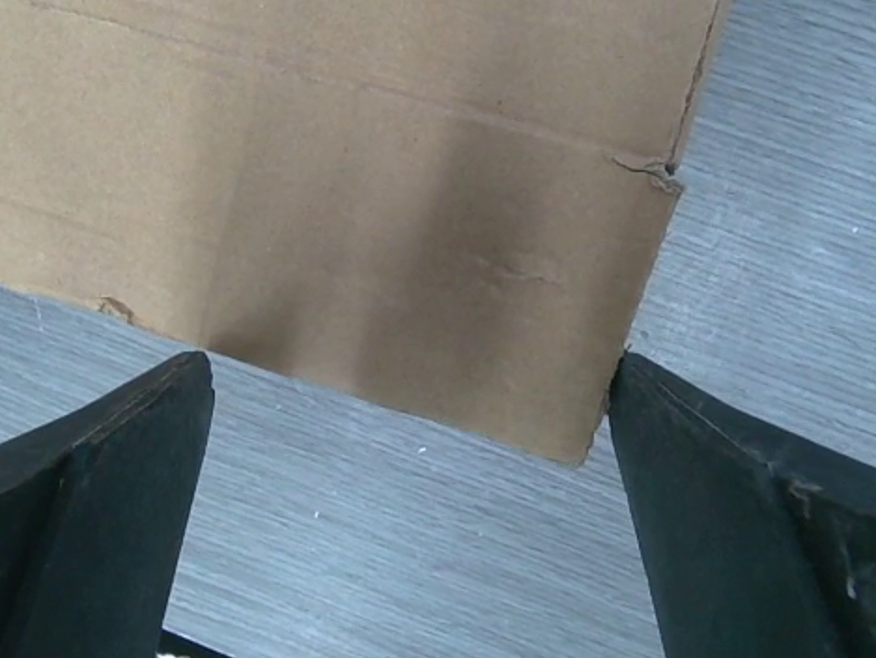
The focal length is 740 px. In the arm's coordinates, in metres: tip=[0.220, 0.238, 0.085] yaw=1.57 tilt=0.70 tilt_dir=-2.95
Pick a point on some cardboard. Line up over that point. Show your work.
Cardboard: pixel (324, 100)
Spot straight below the gripper: (401, 363)
Offset right in the image ≈ -0.013 m
Offset up in the image ≈ 0.051 m
Image right, in the arm's axes = (cos(yaw), sin(yaw)) = (cos(1.57), sin(1.57)) = (0.001, 1.000)
Image up, in the arm's axes = (-sin(yaw), cos(yaw)) = (-1.000, 0.001)
Move = offset right × image right + offset up × image up = -0.013 × (0.001, 1.000) + 0.051 × (-1.000, 0.001) = (-0.051, -0.013) m
Goal = tip + move = (0.220, 0.238) + (-0.051, -0.013) = (0.169, 0.225) m
Distance to move = √((-0.051)² + (-0.013)²) = 0.053 m
Lined up before the move (within 0.02 m)? 0.053 ≥ 0.02, so no
